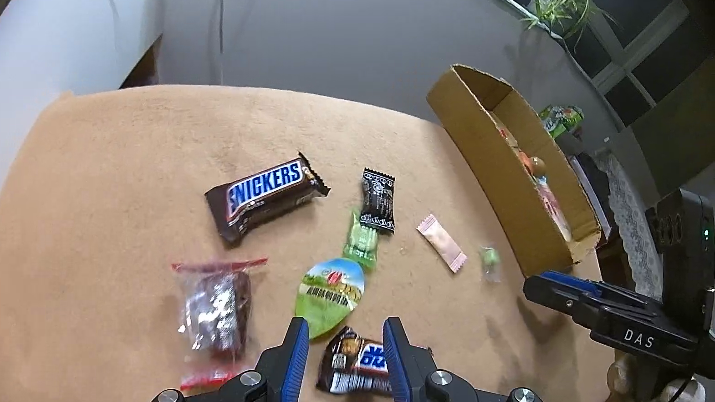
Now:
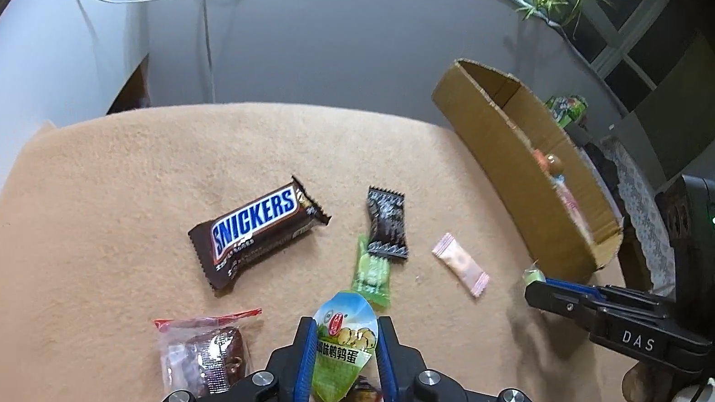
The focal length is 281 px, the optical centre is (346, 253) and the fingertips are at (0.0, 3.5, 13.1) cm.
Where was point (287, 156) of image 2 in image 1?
[294, 136]
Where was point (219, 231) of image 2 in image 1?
[234, 193]
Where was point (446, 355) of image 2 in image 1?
[424, 320]
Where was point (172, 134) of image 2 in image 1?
[192, 110]
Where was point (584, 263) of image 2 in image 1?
[561, 256]
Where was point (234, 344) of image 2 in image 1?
[240, 286]
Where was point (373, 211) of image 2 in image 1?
[366, 188]
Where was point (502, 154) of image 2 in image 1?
[486, 151]
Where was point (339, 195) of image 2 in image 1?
[337, 173]
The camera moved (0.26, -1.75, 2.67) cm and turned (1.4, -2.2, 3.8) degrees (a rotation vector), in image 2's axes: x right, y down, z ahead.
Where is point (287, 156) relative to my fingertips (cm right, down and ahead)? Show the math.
Same point in image 1: (294, 136)
Lens distortion: small
Corrected for the turn = (294, 136) rotated by (-1.4, 2.2, -3.8) degrees = (298, 148)
Disparity in x = 298 - 287 = 11 px
Pixels from centre = 298 - 346 = -48 px
Depth = (focal length · move right - pixels from centre · move ahead) / disparity = (281 · 0.26 - (-48) · 2.67) / 11 = (73.06 - (-128.16)) / 11 = 201.22 / 11 = 18.3 cm
Right of the camera ≈ -4.1 cm
Down from the camera ≈ -6.7 cm
Offset = (right, down, depth) - fingertips = (-4.1, -6.7, 18.3) - (0.0, 3.5, 13.1) = (-4.1, -10.2, 5.2) cm
Between the fingers? no
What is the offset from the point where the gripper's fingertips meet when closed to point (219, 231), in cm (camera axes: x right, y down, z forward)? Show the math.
Same point in image 1: (234, 193)
Lens distortion: small
Corrected for the turn = (234, 193) rotated by (-1.4, 2.2, -3.8) degrees = (243, 208)
Disparity in x = 243 - 219 = 24 px
Pixels from centre = 243 - 346 = -103 px
Depth = (focal length · move right - pixels from centre · move ahead) / disparity = (281 · 0.26 - (-103) · 2.67) / 24 = (73.06 - (-275.01)) / 24 = 348.07 / 24 = 14.5 cm
Right of the camera ≈ -7.0 cm
Down from the camera ≈ -1.2 cm
Offset = (right, down, depth) - fingertips = (-7.0, -1.2, 14.5) - (0.0, 3.5, 13.1) = (-7.0, -4.7, 1.4) cm
Between the fingers? no
